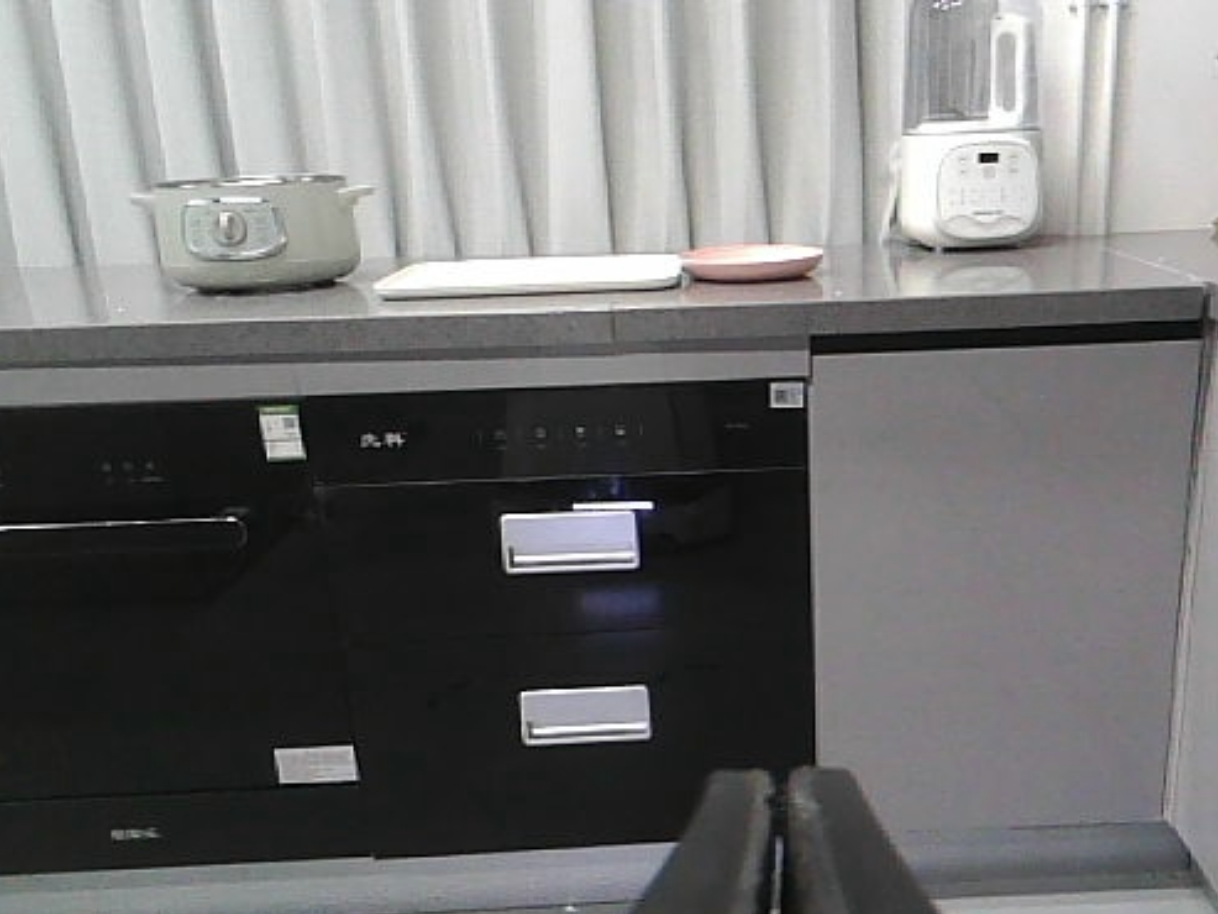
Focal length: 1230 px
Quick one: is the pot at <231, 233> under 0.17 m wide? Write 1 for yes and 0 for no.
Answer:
1
